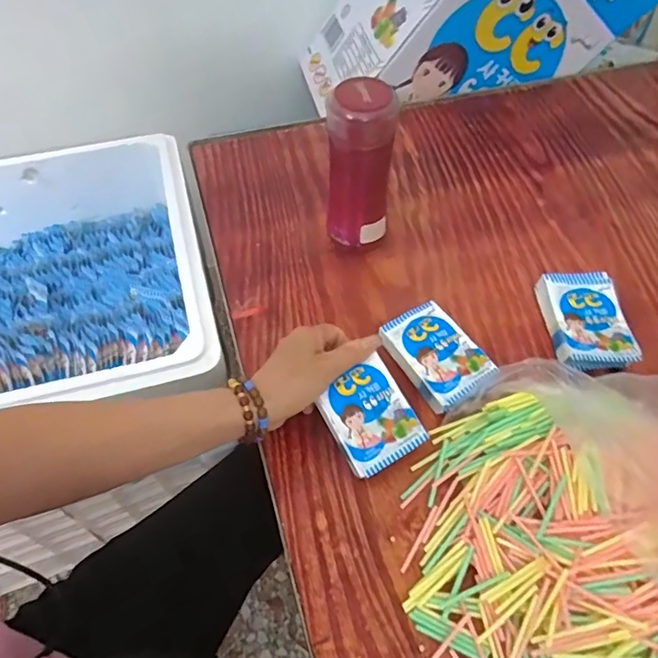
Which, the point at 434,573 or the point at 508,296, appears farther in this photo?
the point at 508,296

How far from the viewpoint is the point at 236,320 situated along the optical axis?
0.57 metres

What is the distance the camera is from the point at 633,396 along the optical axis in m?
0.43

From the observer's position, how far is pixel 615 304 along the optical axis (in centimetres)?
54.1

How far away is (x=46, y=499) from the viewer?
368 millimetres

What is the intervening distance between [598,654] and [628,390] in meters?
0.20

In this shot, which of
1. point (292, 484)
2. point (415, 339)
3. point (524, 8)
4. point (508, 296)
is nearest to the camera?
point (292, 484)

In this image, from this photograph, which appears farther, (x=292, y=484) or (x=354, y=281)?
(x=354, y=281)

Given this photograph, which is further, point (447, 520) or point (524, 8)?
point (524, 8)

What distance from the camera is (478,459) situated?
0.47m

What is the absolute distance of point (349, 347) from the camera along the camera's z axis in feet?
1.53

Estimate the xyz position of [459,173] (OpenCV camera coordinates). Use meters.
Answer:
(0.176, -0.209, 0.702)

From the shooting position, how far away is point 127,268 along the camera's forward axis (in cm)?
74.4

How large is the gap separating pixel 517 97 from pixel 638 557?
680 millimetres

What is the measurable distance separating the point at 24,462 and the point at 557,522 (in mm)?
407

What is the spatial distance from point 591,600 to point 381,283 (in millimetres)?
355

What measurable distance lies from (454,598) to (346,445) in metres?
0.14

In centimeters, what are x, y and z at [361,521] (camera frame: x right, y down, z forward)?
(2.8, 16.4, 44.4)

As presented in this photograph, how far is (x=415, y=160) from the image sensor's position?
0.72 m

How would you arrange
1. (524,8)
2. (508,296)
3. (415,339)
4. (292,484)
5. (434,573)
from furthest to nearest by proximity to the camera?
(524,8) > (508,296) > (415,339) > (292,484) > (434,573)

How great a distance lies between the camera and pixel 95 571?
56.0 centimetres

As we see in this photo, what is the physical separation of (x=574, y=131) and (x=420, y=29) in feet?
0.86

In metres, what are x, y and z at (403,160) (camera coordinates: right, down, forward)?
(0.101, -0.231, 0.714)
